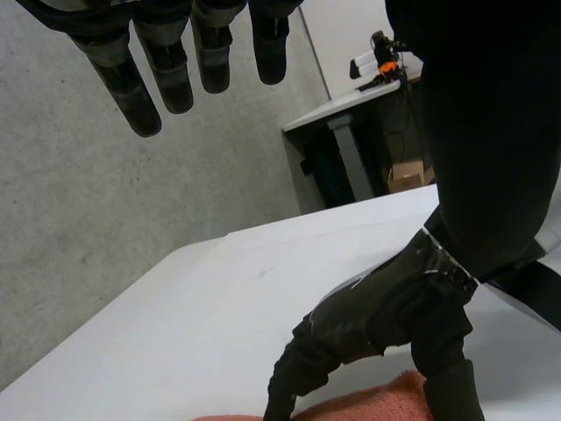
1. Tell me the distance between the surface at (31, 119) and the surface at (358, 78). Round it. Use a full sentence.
From the surface at (31, 119) to the surface at (358, 78) it is 221 cm.
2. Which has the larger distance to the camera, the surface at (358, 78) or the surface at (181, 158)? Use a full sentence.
Measured from the camera, the farther of the surface at (358, 78) and the surface at (181, 158) is the surface at (358, 78).
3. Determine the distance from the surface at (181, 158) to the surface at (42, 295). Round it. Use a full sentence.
The vector from the surface at (181, 158) to the surface at (42, 295) has a length of 54 cm.
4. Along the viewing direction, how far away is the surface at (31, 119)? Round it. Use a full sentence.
Looking through the camera, the surface at (31, 119) is about 67 cm away.
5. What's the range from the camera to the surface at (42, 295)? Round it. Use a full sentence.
The z-distance from the camera to the surface at (42, 295) is 62 cm.
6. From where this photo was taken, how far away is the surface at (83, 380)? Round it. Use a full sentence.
The surface at (83, 380) lies at roughly 47 cm from the camera.
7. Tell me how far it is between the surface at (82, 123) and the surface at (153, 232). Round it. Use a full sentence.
The surface at (82, 123) and the surface at (153, 232) are 30 cm apart.
